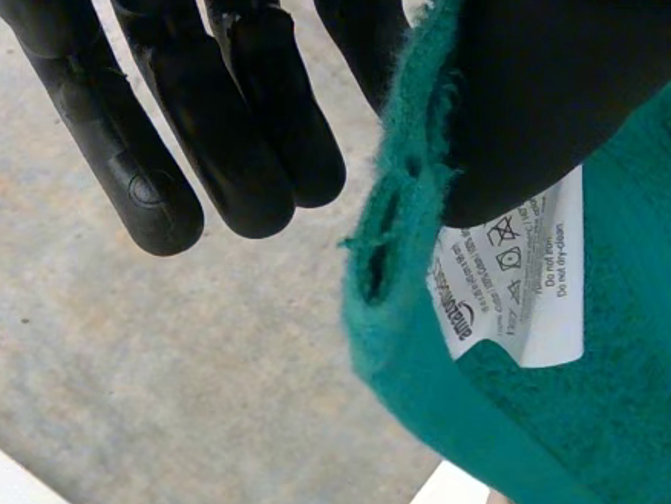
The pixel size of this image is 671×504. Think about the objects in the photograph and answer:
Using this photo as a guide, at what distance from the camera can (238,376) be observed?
0.680 m

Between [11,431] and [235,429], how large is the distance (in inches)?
9.68

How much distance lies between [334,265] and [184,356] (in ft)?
0.647

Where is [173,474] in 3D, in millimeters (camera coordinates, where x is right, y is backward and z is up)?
(-181, -673, -249)

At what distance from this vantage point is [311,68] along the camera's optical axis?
2.267 ft

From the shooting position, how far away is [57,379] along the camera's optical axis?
26.04 inches

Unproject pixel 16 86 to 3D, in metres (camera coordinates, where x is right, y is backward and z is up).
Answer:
(-0.356, -0.658, 0.185)

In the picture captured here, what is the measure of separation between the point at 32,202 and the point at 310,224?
310mm

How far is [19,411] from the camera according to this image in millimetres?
658

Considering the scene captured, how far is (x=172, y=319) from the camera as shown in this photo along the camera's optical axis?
67.3 cm

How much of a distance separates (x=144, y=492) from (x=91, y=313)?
0.687 ft

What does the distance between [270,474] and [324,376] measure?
126 mm

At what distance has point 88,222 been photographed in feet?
2.182

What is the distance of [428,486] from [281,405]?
0.190 metres

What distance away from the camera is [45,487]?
25.66 inches

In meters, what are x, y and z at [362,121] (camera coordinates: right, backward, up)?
(0.031, -0.695, 0.151)

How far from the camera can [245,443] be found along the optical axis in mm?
680

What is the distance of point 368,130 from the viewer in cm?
69.6
